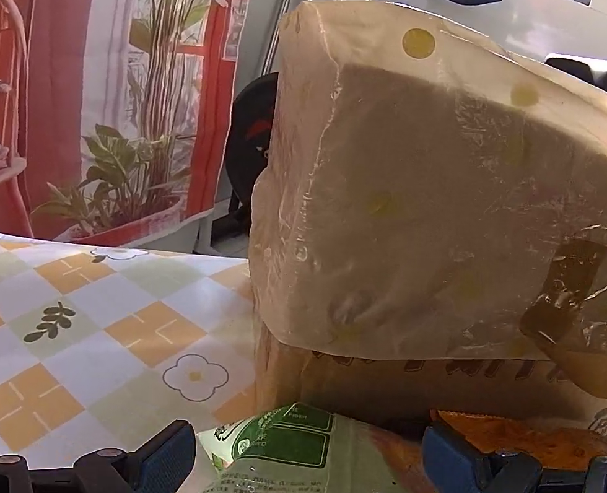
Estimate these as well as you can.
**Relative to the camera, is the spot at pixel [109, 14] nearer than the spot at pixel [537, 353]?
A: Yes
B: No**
B

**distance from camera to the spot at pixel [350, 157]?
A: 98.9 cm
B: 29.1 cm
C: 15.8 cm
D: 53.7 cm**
C

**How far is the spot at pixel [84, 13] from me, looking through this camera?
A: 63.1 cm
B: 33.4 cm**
A

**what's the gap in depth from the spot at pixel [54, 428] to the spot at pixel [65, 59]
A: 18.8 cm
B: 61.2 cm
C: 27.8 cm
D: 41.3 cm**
D

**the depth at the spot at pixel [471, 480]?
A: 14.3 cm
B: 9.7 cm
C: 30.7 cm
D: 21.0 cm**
B

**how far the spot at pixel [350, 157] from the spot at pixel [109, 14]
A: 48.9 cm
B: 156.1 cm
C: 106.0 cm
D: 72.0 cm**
D

